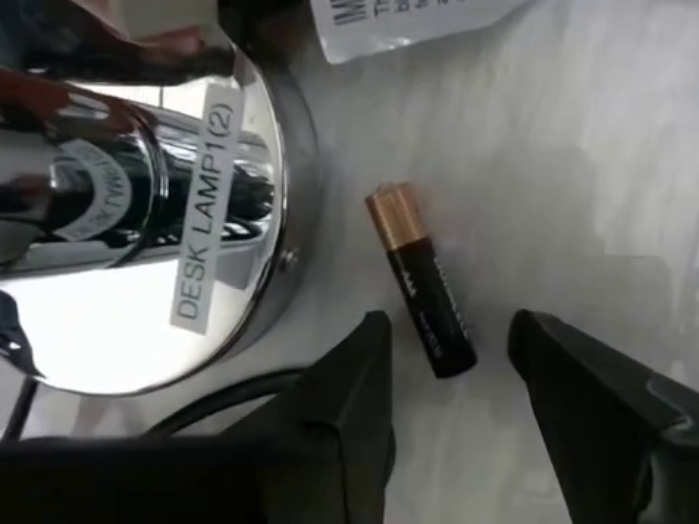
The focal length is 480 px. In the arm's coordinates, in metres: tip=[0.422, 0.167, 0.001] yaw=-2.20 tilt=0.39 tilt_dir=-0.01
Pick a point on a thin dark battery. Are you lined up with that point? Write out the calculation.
Thin dark battery: at (423, 301)
Spot straight below the gripper: (465, 340)
Gap right in the picture ~ -0.008 m
Gap up in the picture ~ 0.009 m
Picture right, in the arm's axes = (cos(yaw), sin(yaw)) = (cos(-2.20), sin(-2.20)) = (-0.589, -0.808)
Picture up, in the arm's axes = (-sin(yaw), cos(yaw)) = (0.808, -0.589)
Move = gap right * picture right + gap up * picture up = -0.008 * (-0.589, -0.808) + 0.009 * (0.808, -0.589) = (0.012, 0.001) m
New position = tip + move = (0.422, 0.167) + (0.012, 0.001) = (0.434, 0.168) m
Distance to move = sqrt(0.012**2 + 0.001**2) = 0.012 m
Lined up (within 0.02 m)? 0.012 < 0.02, so yes
